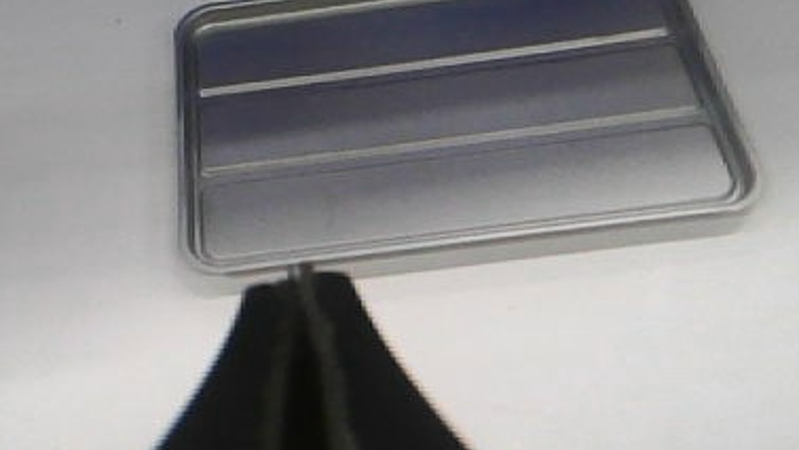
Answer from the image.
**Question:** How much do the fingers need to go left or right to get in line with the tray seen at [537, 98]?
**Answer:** right by 106 mm

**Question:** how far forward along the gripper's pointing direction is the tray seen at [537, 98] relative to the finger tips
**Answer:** 322 mm

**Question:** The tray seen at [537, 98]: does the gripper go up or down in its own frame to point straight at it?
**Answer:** down

